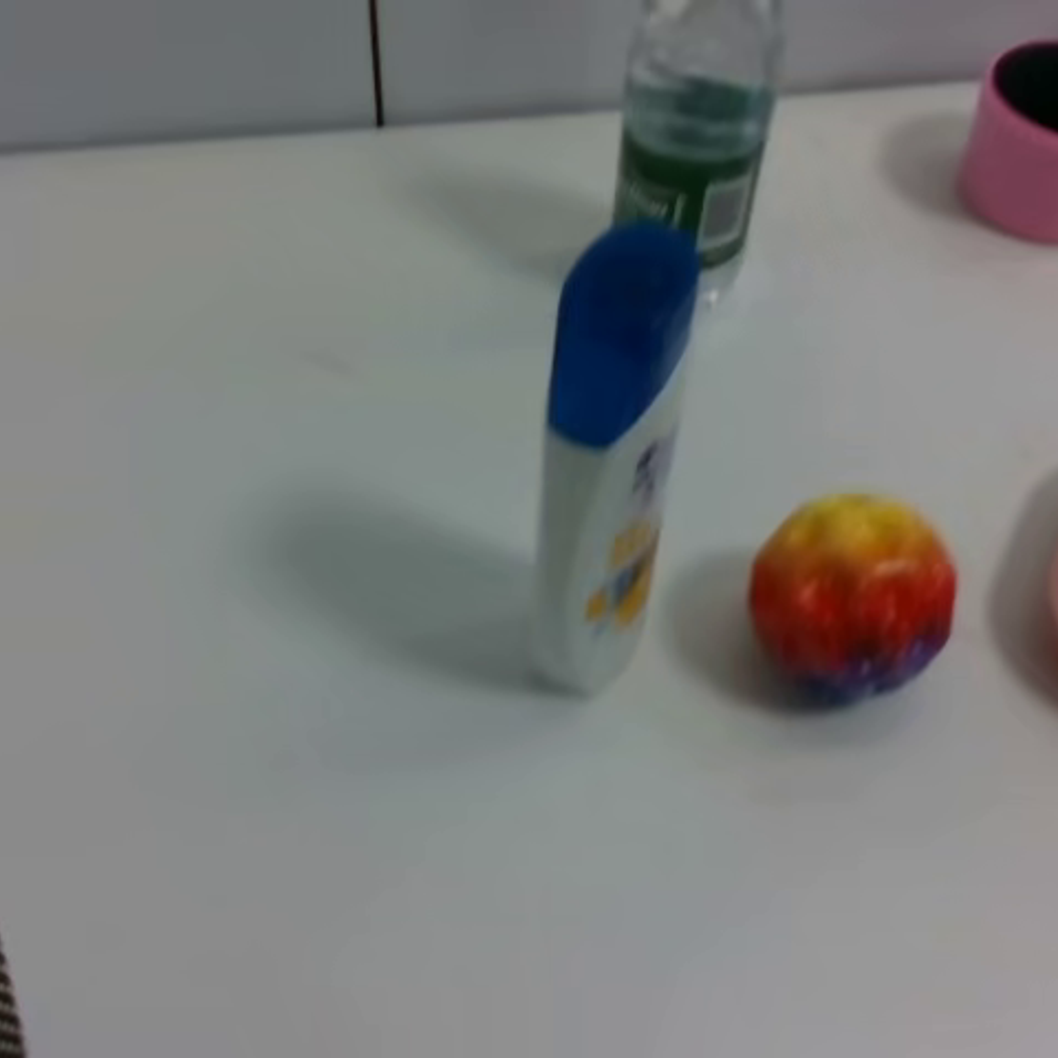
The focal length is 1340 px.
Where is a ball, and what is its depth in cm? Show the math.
Pixel: (854, 583)
Edge pixels: (781, 667), (926, 523)
Apparent size = √((926 − 781)² + (667 − 523)²) = 204 px
Physical size ≈ 6.6 cm
Distance = focal length × physical size / apparent size = 1340 × 6.6 / 204 = 43.4 cm
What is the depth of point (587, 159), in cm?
67.1
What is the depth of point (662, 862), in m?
0.419
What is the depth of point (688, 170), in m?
0.537
